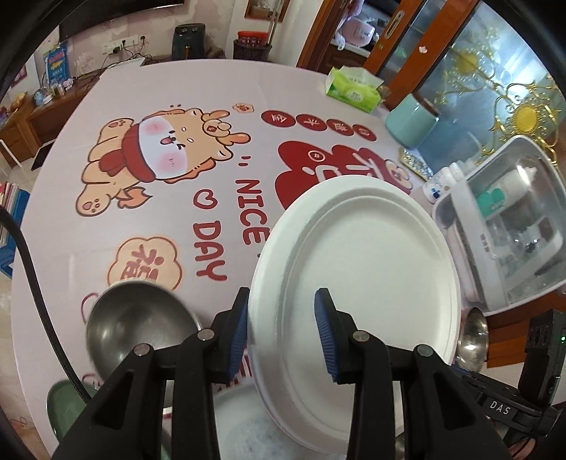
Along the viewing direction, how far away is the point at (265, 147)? It's 31.5 centimetres away.
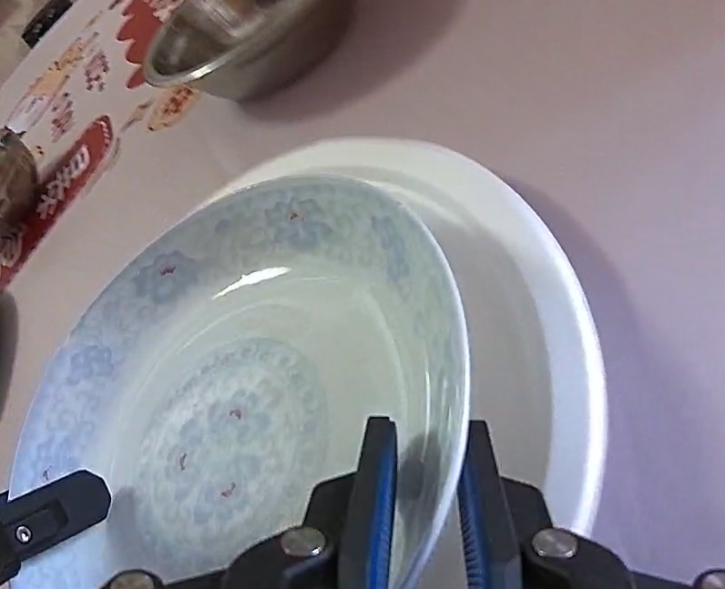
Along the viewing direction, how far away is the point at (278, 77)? It's 27.8 centimetres away.
